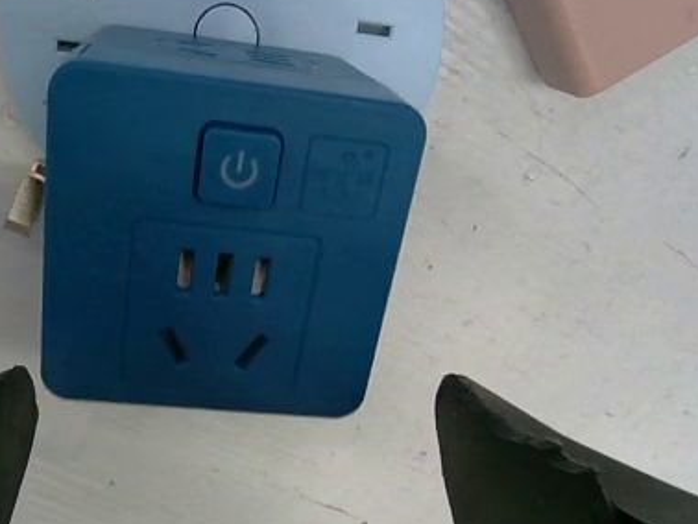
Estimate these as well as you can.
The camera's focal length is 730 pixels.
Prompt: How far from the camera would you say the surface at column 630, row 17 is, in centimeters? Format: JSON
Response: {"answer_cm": 18.3}

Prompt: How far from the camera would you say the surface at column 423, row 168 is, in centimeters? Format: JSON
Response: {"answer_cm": 21.4}

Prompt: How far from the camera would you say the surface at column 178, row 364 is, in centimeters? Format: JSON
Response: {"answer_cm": 12.3}

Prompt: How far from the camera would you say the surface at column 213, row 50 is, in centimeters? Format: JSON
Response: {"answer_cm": 13.7}

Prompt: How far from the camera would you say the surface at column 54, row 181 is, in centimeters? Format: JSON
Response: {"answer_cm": 10.7}

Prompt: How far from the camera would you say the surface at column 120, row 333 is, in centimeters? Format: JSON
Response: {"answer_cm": 11.9}

